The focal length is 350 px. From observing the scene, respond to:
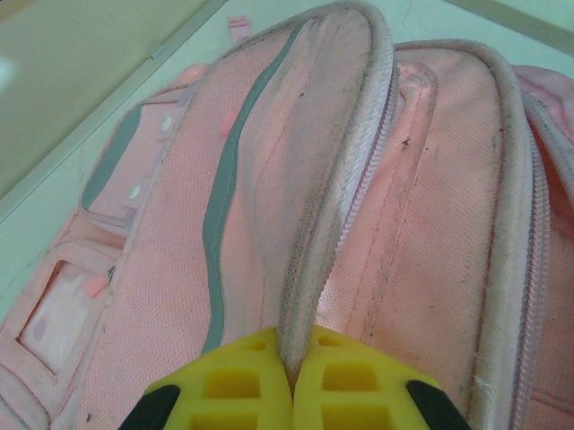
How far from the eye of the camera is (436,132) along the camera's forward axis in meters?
0.11

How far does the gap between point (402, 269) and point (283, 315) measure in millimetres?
44

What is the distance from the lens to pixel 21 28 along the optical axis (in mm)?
329

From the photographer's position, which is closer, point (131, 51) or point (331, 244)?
point (331, 244)

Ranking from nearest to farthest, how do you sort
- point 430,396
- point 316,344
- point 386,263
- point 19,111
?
point 430,396, point 316,344, point 386,263, point 19,111

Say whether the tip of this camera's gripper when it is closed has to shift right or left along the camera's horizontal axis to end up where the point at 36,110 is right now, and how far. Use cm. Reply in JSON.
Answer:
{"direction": "left", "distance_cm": 27.6}

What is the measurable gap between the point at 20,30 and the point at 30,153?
0.436ft

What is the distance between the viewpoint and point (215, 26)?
0.46 m

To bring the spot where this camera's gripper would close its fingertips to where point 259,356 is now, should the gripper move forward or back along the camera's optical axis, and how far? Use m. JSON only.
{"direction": "back", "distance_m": 0.020}

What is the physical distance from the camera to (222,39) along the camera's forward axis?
0.45m

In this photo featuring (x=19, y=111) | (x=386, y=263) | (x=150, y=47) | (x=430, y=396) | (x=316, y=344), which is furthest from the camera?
(x=150, y=47)

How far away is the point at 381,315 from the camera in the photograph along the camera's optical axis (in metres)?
0.10

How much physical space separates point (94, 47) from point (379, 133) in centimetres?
43.0

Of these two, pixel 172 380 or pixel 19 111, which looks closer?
pixel 172 380

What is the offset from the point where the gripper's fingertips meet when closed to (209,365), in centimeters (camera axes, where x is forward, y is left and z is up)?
(-2.3, 1.7, 0.5)

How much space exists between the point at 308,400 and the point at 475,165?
0.267ft

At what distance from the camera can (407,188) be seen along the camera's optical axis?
0.11 metres

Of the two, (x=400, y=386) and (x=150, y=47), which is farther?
(x=150, y=47)

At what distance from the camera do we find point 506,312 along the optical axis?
8.2 centimetres

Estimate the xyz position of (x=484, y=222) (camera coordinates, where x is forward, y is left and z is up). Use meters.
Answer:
(0.094, -0.053, -0.002)

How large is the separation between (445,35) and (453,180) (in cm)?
42.7

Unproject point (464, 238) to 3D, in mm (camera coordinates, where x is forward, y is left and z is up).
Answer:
(95, -48, -7)

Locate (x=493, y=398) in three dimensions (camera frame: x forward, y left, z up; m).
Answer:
(0.077, -0.045, -0.041)

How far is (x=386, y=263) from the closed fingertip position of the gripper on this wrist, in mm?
36

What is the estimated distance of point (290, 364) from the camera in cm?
7.1

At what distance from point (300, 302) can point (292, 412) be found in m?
0.02

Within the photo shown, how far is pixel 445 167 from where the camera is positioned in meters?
0.11
